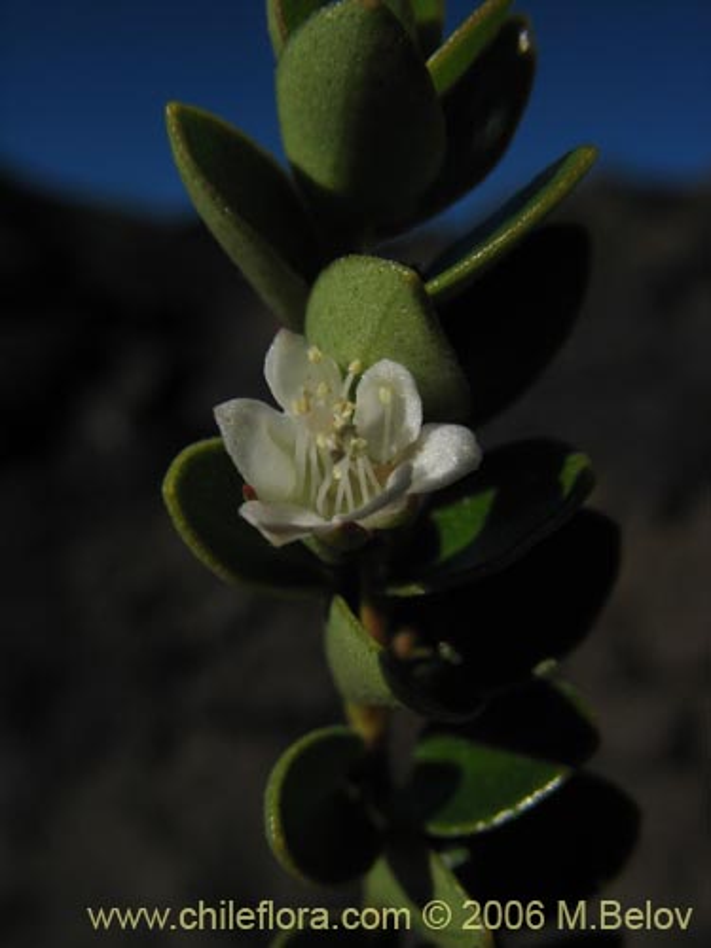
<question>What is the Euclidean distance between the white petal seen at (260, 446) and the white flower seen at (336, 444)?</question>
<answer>around 0.4 cm</answer>
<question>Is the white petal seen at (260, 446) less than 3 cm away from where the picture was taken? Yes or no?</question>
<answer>no</answer>
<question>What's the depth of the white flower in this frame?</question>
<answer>around 7.3 cm</answer>
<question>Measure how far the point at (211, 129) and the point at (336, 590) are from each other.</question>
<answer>around 2.1 cm</answer>
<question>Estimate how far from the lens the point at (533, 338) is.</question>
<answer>around 7.6 cm</answer>
